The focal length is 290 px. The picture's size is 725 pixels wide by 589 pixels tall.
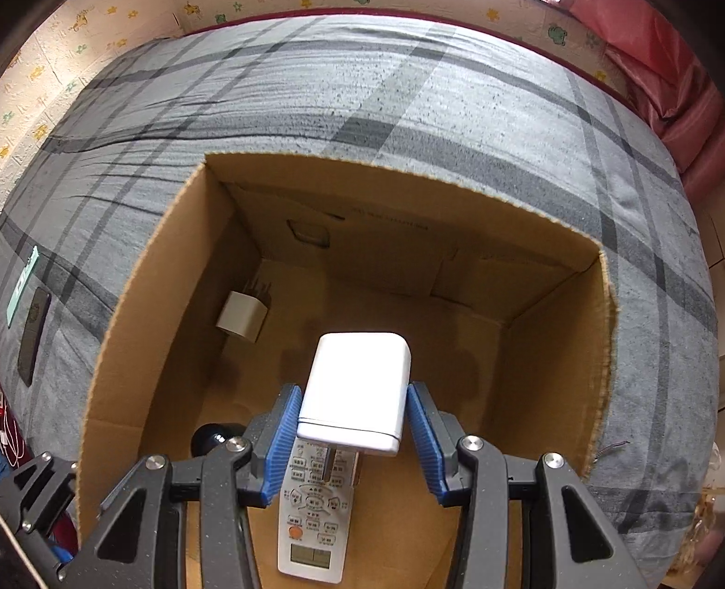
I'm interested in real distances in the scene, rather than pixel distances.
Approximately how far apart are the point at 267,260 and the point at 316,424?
0.160 metres

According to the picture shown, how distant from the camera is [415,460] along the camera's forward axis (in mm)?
169

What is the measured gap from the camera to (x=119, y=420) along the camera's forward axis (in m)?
0.097

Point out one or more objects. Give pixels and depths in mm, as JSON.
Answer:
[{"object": "white remote control", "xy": [312, 518], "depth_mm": 138}, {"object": "white plug adapter", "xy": [355, 388], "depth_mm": 109}, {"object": "open cardboard box", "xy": [141, 364], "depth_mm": 113}]

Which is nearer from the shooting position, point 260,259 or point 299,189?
point 299,189

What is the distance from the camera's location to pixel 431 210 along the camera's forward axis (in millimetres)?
125

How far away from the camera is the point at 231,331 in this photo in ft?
0.604

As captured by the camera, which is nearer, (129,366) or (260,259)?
(129,366)

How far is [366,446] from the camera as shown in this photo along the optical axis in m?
0.095

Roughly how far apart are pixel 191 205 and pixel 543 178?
341mm

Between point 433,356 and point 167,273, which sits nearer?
point 167,273

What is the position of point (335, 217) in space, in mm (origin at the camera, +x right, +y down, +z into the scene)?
(-15, -43, 154)

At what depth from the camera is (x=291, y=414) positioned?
9.8 centimetres

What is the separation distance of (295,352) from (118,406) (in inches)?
5.06

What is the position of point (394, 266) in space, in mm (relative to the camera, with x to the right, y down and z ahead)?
(20, -18, 181)

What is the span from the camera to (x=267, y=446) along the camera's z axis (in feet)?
0.237

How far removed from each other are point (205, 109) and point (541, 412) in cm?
56.0

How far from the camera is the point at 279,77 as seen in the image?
1.177ft
